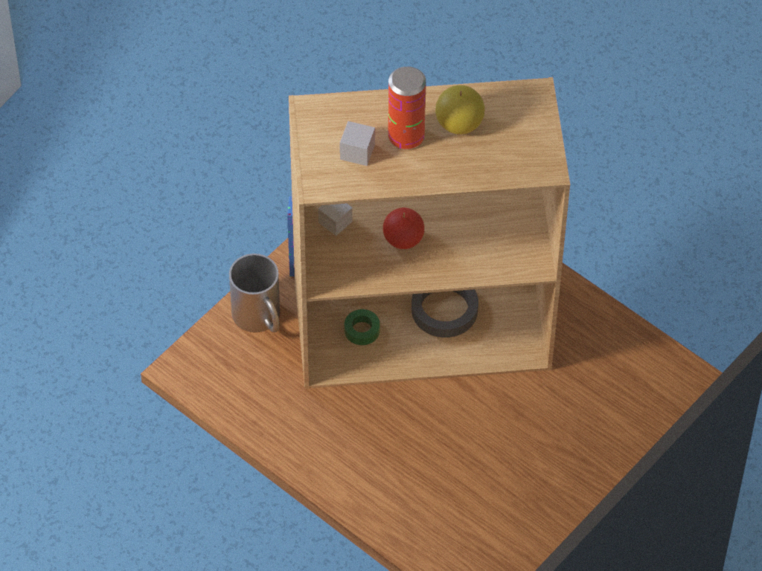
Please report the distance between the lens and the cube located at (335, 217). around 4.34 metres
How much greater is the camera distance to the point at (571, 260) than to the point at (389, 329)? around 1.06 metres
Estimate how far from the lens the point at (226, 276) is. around 5.59 metres
